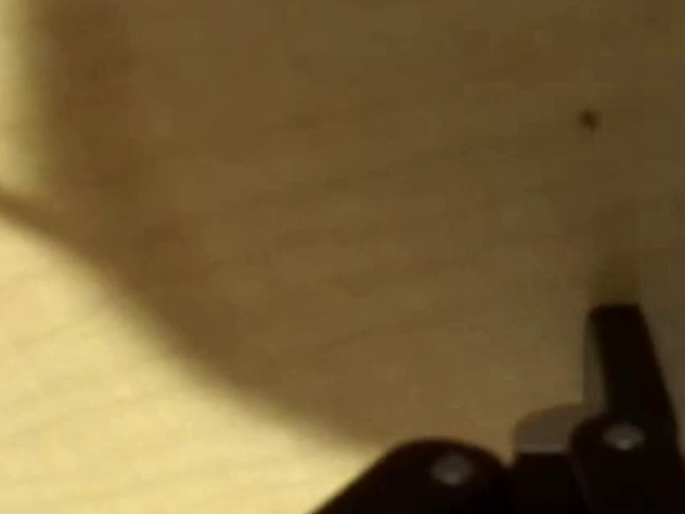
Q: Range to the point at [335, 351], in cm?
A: 18.8 centimetres
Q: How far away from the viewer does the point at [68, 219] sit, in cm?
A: 18.6 centimetres
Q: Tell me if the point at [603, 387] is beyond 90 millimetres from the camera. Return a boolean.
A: true
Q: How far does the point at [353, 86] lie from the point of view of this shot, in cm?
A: 16.2 centimetres
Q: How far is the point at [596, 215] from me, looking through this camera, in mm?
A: 163 millimetres
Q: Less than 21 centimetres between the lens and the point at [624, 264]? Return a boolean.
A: true
